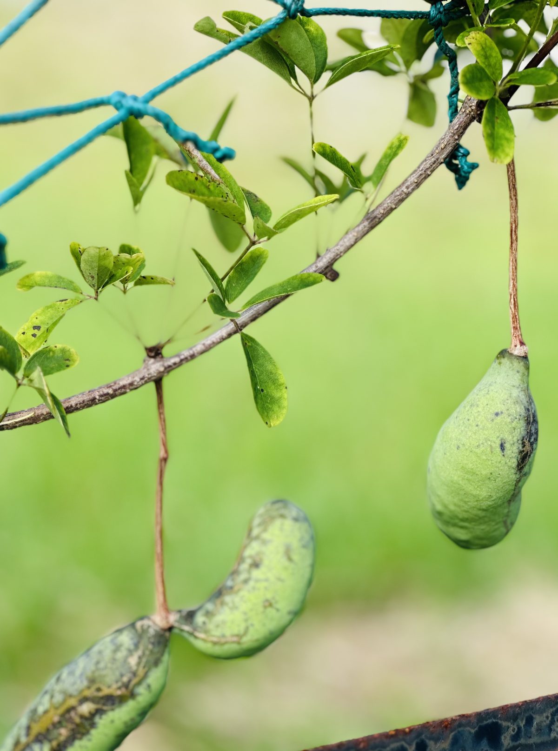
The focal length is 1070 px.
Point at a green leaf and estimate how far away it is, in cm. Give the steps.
Position in the image: (249, 49)
Opposite edges: (198, 21), (290, 74)
Size in the image = √((290 - 198)² + (74 - 21)²) = 106 px
Physical size ≈ 4.0 cm
Distance = focal length · physical size / size in the image = 1070 · 4.0 / 106 = 40.4 cm
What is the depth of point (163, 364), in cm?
39.4
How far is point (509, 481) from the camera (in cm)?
43.6
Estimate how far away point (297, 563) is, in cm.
53.6
